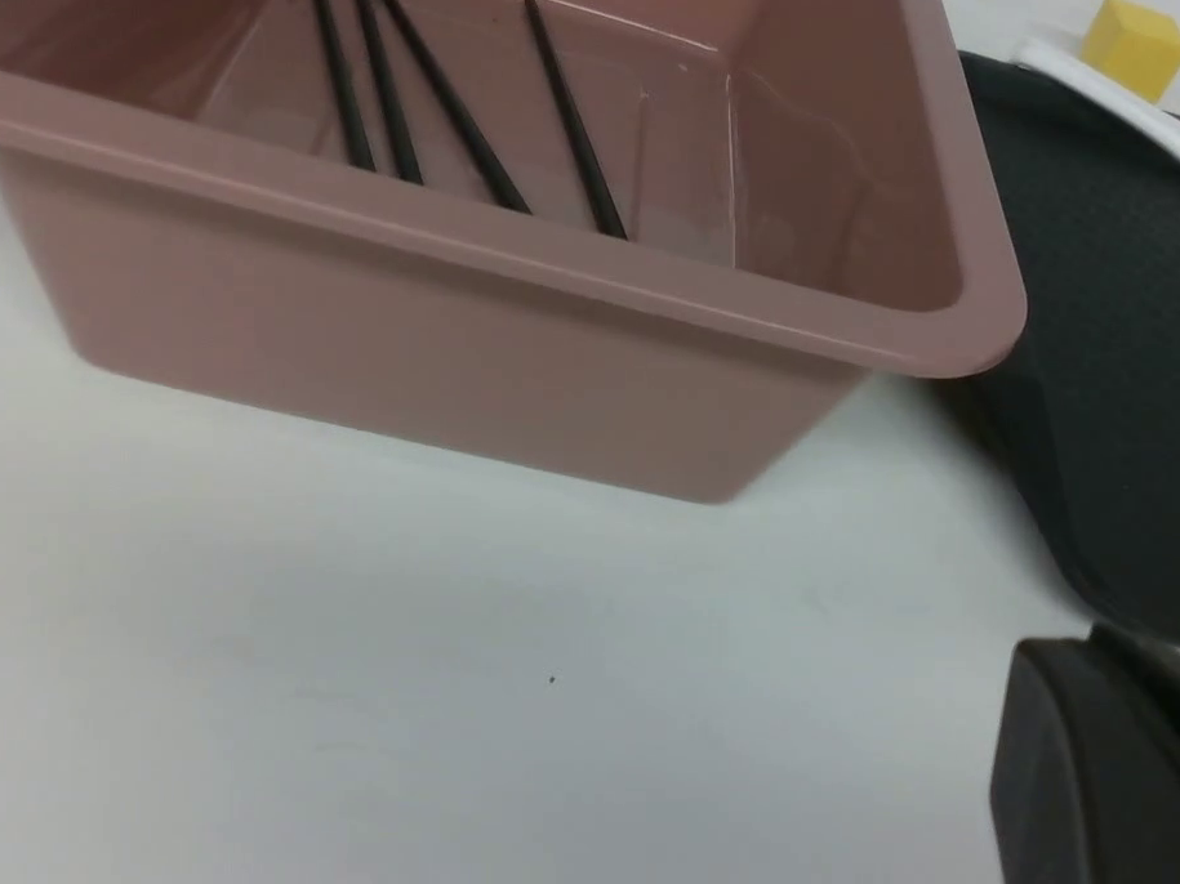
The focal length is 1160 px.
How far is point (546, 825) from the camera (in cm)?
23.2
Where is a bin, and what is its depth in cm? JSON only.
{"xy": [574, 273], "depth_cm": 20.5}
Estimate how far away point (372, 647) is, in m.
0.248
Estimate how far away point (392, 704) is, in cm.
24.0
